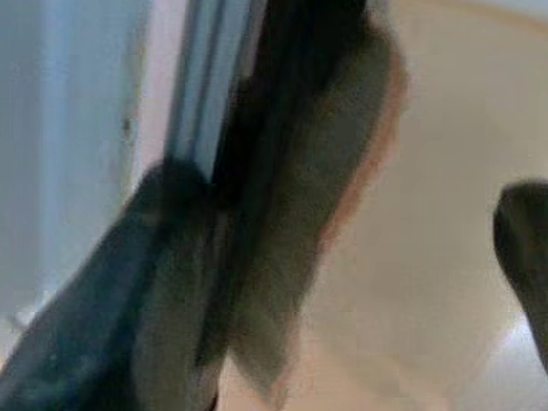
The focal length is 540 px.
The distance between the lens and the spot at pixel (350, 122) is 8.9 centimeters.
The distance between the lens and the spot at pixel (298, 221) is 9.7 centimeters.
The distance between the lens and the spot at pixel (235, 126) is 8.7 centimeters.
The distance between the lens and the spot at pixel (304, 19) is 7.8 centimeters.
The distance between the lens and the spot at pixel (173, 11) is 7.9 centimeters.
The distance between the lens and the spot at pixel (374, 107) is 8.8 centimeters.
